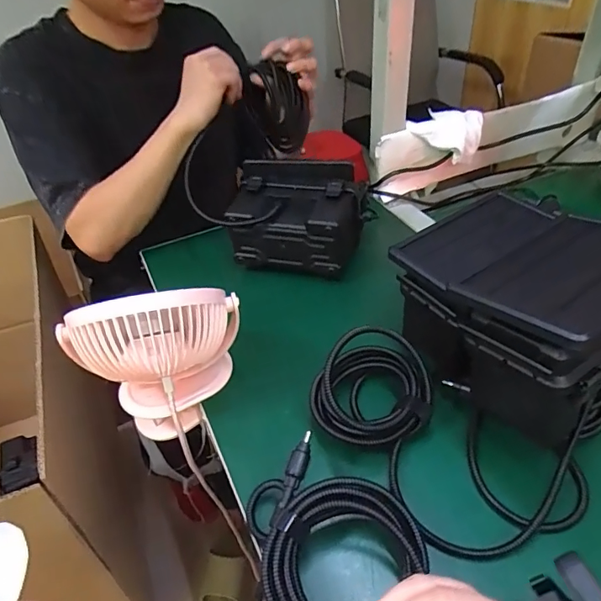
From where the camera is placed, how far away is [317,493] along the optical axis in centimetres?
37.2

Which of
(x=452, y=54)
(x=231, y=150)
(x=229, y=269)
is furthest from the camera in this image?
(x=452, y=54)

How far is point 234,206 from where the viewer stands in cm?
62.1

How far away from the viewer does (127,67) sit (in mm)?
804

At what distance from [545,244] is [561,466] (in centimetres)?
19.3

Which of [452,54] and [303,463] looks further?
[452,54]

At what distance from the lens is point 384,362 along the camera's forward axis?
48.9cm

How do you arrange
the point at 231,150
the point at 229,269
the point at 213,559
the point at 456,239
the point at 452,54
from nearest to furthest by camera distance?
the point at 456,239
the point at 229,269
the point at 231,150
the point at 213,559
the point at 452,54

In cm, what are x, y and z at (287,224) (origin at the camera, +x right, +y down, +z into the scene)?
(-1.6, -9.9, 62.0)

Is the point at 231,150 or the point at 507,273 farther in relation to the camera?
the point at 231,150

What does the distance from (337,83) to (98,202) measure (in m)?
1.43

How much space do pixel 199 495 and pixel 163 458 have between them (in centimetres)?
40.0

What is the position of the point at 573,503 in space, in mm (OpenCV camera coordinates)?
(231, 172, 378)

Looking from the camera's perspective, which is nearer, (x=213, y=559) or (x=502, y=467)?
(x=502, y=467)

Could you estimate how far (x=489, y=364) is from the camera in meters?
0.47

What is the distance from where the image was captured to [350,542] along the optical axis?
0.39m

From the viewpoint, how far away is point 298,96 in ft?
2.31

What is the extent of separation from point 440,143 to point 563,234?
15.84 inches

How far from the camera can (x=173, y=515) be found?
1075mm

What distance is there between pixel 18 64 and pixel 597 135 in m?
0.99

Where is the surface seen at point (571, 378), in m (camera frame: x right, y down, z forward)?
(0.201, 0.058, 0.338)

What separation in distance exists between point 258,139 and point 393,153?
0.25 meters

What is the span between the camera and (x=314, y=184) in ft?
2.13
